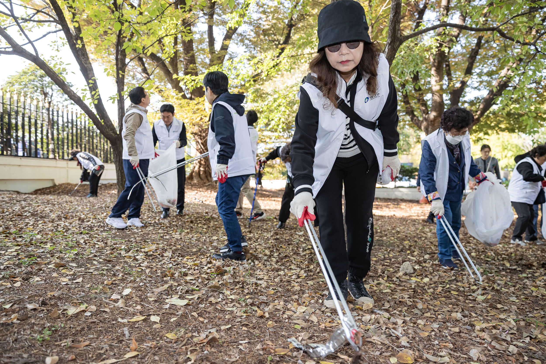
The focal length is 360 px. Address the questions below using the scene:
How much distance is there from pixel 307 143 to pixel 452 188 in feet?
8.59

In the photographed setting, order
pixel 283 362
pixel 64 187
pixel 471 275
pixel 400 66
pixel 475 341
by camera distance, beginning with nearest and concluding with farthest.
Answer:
pixel 283 362 → pixel 475 341 → pixel 471 275 → pixel 400 66 → pixel 64 187

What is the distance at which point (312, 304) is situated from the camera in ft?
9.31

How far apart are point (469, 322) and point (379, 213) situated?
7.23 metres

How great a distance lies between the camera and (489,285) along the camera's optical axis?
3688 millimetres

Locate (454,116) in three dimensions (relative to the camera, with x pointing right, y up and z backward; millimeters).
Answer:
(2026, 725, -4000)

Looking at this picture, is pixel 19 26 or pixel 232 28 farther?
pixel 232 28

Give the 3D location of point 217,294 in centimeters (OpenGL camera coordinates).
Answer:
(-45, -93, -296)

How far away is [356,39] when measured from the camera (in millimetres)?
2279

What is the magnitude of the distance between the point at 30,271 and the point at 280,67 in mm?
7341

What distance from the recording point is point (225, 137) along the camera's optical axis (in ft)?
11.8

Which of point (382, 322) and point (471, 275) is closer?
point (382, 322)

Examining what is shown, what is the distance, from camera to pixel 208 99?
155 inches

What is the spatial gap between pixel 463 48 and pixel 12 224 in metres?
11.8

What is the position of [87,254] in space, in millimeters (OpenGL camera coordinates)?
(-1886, -733, -3641)

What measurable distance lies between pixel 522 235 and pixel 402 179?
9.79m

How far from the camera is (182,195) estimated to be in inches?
255

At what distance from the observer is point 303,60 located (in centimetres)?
920

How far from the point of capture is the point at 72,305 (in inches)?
97.0

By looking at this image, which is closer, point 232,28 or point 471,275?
point 471,275

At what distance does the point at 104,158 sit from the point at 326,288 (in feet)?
38.5

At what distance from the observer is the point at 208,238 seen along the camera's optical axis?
192 inches

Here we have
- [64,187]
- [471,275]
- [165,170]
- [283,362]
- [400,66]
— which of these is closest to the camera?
[283,362]
